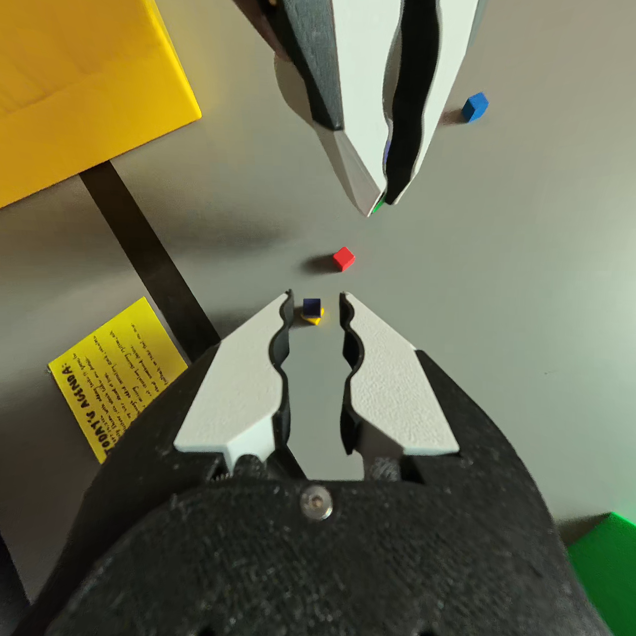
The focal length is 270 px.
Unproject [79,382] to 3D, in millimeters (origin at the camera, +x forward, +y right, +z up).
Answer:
(177, -158, -43)

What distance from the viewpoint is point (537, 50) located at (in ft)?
0.605

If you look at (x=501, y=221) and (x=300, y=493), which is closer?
(x=300, y=493)

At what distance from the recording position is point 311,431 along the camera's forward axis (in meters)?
0.163

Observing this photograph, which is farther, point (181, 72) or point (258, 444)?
point (181, 72)

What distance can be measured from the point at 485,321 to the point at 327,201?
128 mm

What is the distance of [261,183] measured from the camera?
18.7cm

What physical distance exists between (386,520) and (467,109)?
0.235 metres

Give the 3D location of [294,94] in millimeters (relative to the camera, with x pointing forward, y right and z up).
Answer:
(114, -10, 95)

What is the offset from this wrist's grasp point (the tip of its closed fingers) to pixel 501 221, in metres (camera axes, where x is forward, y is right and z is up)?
(0.019, 0.118, 0.047)

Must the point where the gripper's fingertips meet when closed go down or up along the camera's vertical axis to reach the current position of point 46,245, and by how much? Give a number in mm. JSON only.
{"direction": "up", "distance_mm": 37}

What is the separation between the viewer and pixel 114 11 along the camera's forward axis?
0.411ft

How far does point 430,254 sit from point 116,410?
22.7 cm

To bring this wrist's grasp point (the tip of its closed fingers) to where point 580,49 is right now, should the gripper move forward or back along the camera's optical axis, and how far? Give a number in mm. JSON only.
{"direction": "forward", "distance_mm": 30}

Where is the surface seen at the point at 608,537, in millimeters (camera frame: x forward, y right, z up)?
(138, 150, -113)

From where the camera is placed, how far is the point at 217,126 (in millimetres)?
195

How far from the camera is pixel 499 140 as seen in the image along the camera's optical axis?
179 mm

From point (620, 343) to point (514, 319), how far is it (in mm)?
59

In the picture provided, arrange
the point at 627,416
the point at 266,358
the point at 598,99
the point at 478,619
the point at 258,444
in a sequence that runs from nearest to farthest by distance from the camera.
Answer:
the point at 478,619
the point at 258,444
the point at 266,358
the point at 627,416
the point at 598,99

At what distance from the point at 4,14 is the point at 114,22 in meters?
0.040

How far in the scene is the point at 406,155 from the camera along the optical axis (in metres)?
0.125

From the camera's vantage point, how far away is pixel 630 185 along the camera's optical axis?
16.8cm

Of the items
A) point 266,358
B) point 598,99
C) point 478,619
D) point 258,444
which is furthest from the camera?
point 598,99

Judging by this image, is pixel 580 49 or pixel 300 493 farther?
pixel 580 49

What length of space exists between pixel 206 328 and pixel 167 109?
15.0 cm

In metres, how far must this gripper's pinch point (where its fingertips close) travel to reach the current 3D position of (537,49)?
0.231

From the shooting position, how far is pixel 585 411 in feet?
0.504
